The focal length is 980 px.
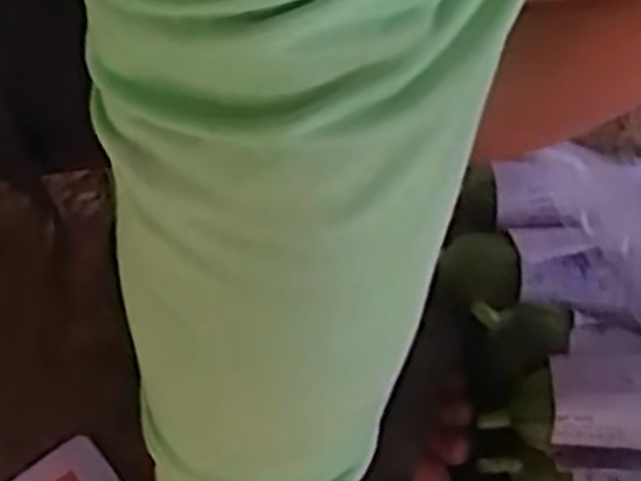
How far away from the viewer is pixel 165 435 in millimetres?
303

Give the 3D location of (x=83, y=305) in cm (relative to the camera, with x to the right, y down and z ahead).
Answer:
(-15.0, 4.1, 60.7)

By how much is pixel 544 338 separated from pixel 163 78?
0.387 meters

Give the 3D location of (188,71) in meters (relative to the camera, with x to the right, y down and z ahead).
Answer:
(-0.027, -0.034, 0.199)

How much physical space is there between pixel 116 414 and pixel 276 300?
0.387 m

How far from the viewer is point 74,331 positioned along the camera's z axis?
602 mm

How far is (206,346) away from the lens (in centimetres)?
25.6

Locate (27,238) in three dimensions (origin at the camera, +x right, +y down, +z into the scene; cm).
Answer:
(-19.4, -0.1, 63.2)

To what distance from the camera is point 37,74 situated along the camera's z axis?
349 millimetres

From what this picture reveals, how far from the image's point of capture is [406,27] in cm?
18.7

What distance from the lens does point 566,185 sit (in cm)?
57.7

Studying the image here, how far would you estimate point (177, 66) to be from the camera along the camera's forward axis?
201mm

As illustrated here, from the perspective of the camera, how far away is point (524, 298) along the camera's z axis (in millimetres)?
580

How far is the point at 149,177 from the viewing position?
233mm
